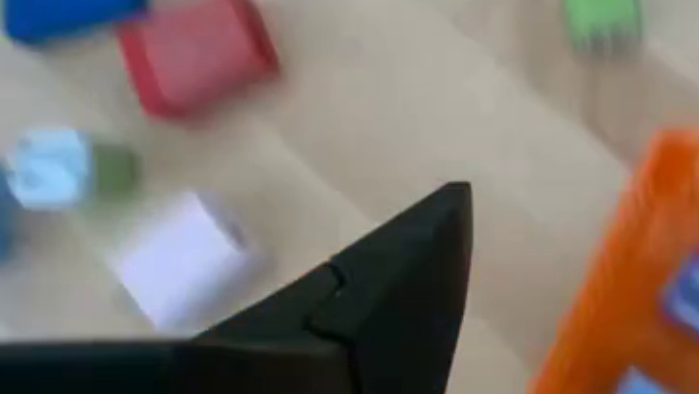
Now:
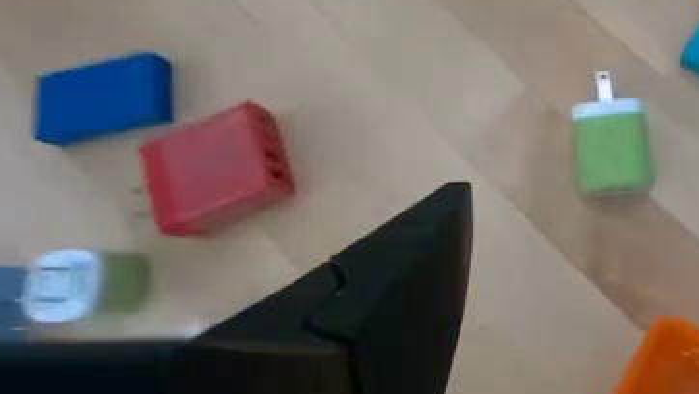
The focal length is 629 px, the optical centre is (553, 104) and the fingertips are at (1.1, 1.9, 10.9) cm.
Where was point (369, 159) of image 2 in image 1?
[357, 35]
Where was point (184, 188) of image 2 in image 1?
[167, 74]
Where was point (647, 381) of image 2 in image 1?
[646, 216]
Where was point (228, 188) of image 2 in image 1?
[214, 72]
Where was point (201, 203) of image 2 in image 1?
[187, 88]
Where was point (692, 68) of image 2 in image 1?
out of view
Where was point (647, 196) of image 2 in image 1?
[637, 48]
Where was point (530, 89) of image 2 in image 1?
out of view
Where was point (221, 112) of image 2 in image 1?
[200, 1]
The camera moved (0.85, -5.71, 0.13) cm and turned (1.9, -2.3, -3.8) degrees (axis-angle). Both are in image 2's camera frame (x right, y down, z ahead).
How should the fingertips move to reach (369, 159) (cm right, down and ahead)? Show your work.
In image 1: (357, 35)
Lens distortion: small
Corrected for the turn = (357, 35) rotated by (-1.9, 2.3, 3.8) degrees = (389, 45)
Shift in y = 45 - 159 = -114 px
Pixels from centre = 45 - 104 = -59 px
Depth = (focal length · move down - pixels from centre · move ahead) / shift = (629 · (-5.71) - (-59) · 0.13) / (-114) = (-3591.59 - (-7.67)) / (-114) = -3583.92 / (-114) = 31.4 cm
Right of the camera = (x - centre x) · depth / focal length = (369 - 553) · 31.4 / 629 = -9.2 cm
Down from the camera = (y - centre y) · depth / focal length = (159 - 104) · 31.4 / 629 = 2.7 cm
From the fingertips = (right, down, depth) - fingertips = (-9.2, 2.7, 31.4) - (1.1, 1.9, 10.9) = (-10.3, 0.8, 20.5) cm
Between the fingers? no
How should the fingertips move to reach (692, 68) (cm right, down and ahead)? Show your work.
In image 1: out of view, so can't triangulate
Depth ≈ 30.0 cm
Right of the camera = (x - centre x) · depth / focal length = (692 - 553) · 30.0 / 629 = 6.6 cm
Down from the camera = (y - centre y) · depth / focal length = (68 - 104) · 30.0 / 629 = -1.7 cm
From the fingertips = (right, down, depth) - fingertips = (6.6, -1.7, 30.0) - (1.1, 1.9, 10.9) = (5.5, -3.6, 19.1) cm
Between the fingers? no
